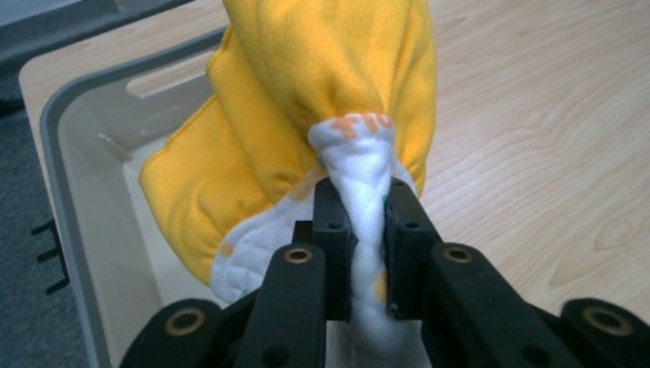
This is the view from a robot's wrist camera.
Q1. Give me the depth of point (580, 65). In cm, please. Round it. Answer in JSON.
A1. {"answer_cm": 37}

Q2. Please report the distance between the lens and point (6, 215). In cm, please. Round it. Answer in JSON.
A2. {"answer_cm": 92}

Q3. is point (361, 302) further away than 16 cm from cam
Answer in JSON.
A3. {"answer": false}

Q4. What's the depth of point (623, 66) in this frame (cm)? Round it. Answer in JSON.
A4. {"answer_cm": 37}

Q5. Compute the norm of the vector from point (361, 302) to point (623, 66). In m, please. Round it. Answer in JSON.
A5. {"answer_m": 0.47}

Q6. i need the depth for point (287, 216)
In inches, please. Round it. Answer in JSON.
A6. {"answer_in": 4}

